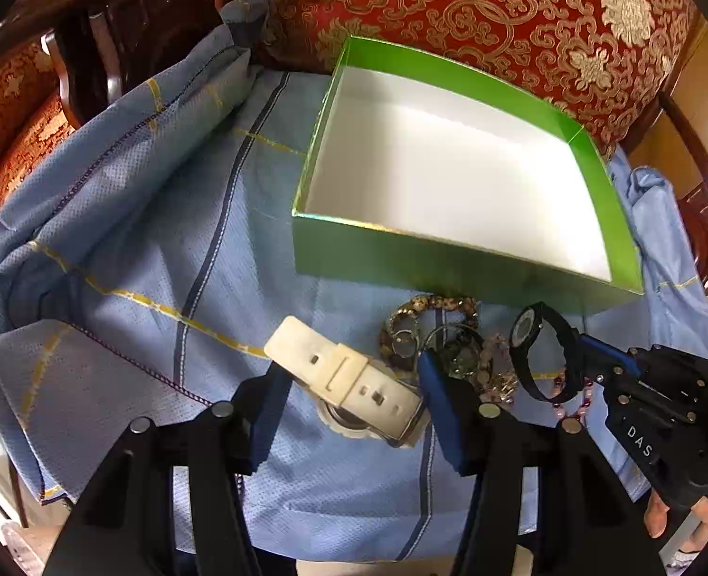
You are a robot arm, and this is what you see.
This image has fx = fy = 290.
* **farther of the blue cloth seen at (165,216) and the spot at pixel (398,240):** the blue cloth seen at (165,216)
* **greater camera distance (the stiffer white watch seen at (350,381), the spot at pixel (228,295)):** the spot at pixel (228,295)
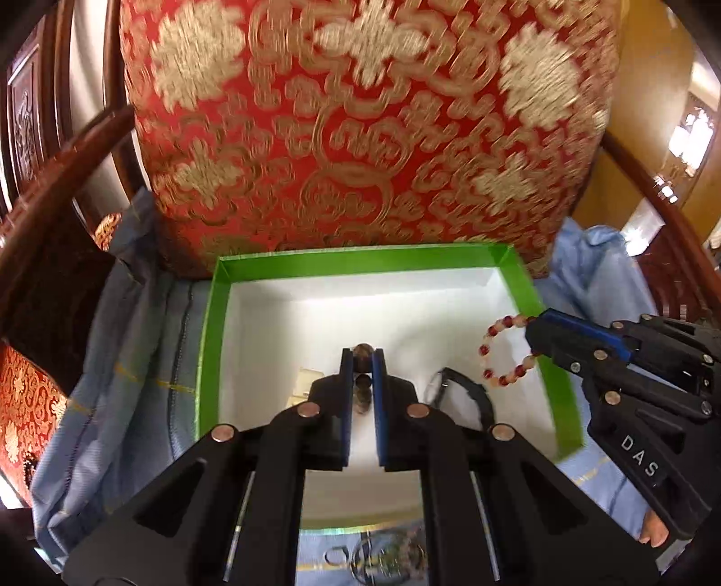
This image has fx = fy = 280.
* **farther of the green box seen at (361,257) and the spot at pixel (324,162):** the green box seen at (361,257)
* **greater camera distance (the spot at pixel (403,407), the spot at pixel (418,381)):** the spot at pixel (418,381)
